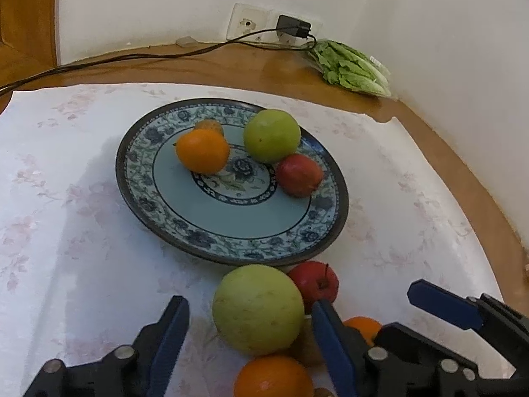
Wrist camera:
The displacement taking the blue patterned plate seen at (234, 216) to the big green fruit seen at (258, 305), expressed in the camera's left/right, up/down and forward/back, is 1 cm to the right, 4 cm down and 7 cm back.
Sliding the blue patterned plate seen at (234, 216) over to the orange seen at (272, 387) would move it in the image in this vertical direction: down.
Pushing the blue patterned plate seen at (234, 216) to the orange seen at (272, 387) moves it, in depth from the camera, closer
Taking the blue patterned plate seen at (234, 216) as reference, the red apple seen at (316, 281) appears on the right side in the photo.
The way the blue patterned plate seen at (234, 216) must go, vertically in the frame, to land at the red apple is down.
